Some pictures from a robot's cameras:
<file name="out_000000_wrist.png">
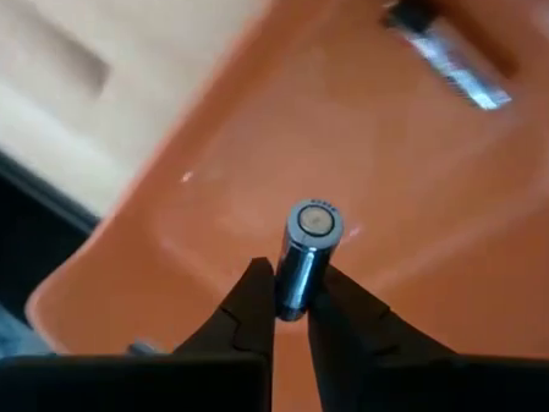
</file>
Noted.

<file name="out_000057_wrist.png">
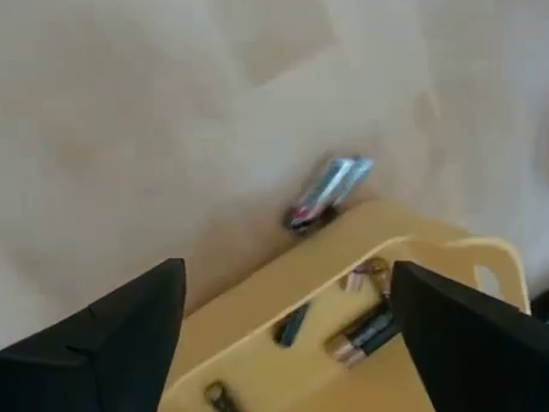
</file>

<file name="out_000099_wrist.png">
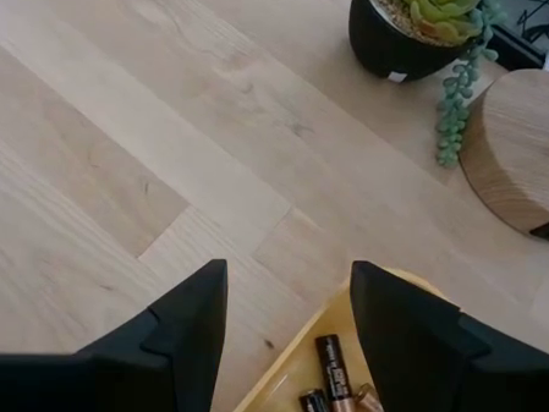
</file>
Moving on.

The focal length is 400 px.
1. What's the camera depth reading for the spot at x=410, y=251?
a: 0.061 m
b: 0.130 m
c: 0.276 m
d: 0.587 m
c
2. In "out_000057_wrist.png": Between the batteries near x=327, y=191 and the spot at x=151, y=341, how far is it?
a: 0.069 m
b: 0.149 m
b
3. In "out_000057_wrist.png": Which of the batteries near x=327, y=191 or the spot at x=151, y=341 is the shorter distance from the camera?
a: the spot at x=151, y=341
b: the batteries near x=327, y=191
a
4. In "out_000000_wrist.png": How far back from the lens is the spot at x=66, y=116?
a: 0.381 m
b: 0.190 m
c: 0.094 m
b
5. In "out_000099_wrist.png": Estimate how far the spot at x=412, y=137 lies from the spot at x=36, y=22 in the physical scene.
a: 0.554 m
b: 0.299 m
b
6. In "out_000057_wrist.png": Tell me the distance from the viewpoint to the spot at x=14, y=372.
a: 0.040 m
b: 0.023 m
a
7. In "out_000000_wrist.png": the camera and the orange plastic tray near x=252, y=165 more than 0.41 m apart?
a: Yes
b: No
b
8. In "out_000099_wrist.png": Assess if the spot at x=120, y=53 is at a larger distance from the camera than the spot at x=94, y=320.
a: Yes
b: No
a
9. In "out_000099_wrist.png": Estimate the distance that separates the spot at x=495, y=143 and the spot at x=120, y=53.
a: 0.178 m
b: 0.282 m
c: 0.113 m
b
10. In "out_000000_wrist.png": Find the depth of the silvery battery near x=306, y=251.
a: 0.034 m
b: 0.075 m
b
